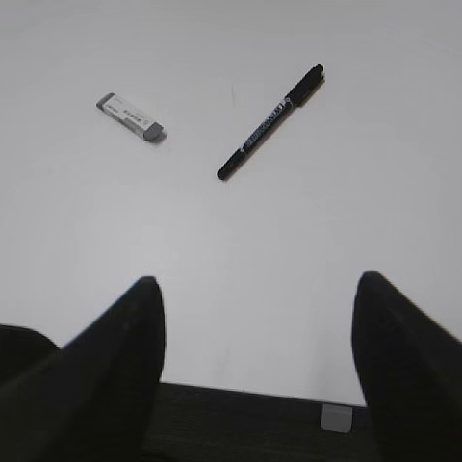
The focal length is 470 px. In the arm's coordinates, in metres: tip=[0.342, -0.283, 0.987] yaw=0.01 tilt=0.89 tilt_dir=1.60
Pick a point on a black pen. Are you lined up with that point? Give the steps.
Black pen: pixel (296, 96)
Spot straight below the gripper: (262, 394)
Error right in the picture ~ 0.031 m
Error up in the picture ~ 0.231 m
Picture right, in the arm's axes = (cos(yaw), sin(yaw)) = (cos(0.01), sin(0.01)) = (1.000, 0.010)
Picture up, in the arm's axes = (-sin(yaw), cos(yaw)) = (-0.010, 1.000)
Move = error right * picture right + error up * picture up = 0.031 * (1.000, 0.010) + 0.231 * (-0.010, 1.000) = (0.029, 0.231) m
Target = tip + move = (0.342, -0.283) + (0.029, 0.231) = (0.371, -0.052) m
Distance to move = sqrt(0.029**2 + 0.231**2) = 0.233 m
Lined up (within 0.02 m)? 0.233 >= 0.02, so no
